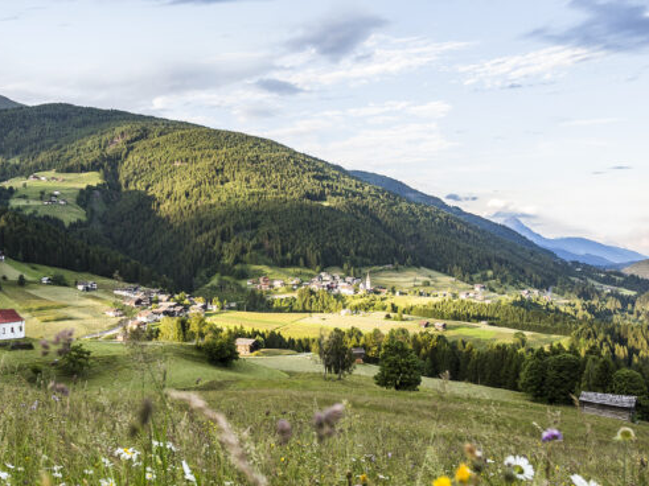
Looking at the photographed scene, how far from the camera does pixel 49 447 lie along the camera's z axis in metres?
6.12

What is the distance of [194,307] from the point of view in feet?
249

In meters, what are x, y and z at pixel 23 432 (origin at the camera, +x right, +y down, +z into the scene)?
(-3.45, 2.19, 6.86)

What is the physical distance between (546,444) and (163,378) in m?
3.03

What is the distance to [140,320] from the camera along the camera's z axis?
563 centimetres

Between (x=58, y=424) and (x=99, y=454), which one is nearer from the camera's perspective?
(x=99, y=454)

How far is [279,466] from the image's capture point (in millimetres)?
6317

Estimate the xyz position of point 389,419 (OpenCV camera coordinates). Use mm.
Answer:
(2697, 7660, 26689)

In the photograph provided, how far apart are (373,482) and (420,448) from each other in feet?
11.3

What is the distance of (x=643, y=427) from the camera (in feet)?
170

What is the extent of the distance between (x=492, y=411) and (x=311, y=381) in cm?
6019

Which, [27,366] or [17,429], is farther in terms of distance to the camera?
[27,366]

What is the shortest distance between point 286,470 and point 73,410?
8.22 feet

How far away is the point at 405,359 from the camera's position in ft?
230

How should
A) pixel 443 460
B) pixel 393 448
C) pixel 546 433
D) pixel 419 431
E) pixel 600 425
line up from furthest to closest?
pixel 600 425 > pixel 419 431 > pixel 393 448 > pixel 443 460 > pixel 546 433

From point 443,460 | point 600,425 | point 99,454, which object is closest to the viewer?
point 99,454

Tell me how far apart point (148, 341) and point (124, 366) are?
58.6 metres

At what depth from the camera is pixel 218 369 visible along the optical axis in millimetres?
74257

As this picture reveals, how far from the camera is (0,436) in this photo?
19.4 ft

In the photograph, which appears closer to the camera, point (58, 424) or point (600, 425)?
point (58, 424)

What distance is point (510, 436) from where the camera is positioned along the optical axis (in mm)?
11211

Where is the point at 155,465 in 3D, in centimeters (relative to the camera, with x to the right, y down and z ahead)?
(-161, 212, 572)

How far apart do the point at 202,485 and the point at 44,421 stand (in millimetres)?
3067
